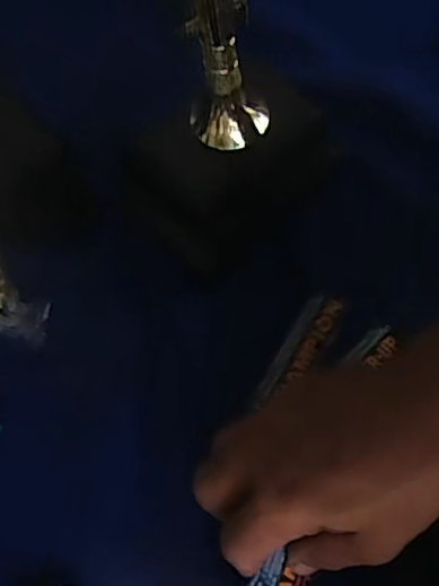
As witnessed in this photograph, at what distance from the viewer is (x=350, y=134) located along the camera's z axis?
0.41 metres

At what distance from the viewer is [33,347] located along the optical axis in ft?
1.27

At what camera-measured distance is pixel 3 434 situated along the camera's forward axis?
36.5 cm

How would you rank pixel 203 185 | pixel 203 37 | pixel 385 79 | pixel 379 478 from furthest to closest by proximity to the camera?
pixel 385 79 > pixel 203 185 > pixel 203 37 > pixel 379 478

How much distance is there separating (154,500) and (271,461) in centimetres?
11.2

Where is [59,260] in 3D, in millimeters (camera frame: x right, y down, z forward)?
(-92, -18, 398)

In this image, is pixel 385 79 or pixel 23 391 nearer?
pixel 23 391

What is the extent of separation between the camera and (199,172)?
369 millimetres

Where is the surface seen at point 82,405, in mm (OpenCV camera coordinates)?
(-77, 65, 376)

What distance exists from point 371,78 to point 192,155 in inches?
6.48

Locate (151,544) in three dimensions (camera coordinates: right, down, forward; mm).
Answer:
(-36, 135, 342)

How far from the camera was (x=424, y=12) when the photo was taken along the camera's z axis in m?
0.47

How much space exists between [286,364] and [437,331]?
0.10 meters

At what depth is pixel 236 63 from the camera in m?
0.34

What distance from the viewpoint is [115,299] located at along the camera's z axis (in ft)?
1.30

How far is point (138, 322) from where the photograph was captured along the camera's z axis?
39.3cm

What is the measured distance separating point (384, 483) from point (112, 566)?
6.31 inches

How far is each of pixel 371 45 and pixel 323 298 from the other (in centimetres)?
20.4

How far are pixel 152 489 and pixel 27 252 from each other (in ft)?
0.51

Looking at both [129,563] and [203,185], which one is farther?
[203,185]

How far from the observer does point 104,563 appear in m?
0.33

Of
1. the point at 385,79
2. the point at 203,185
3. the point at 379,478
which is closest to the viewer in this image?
the point at 379,478

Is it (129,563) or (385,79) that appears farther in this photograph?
(385,79)
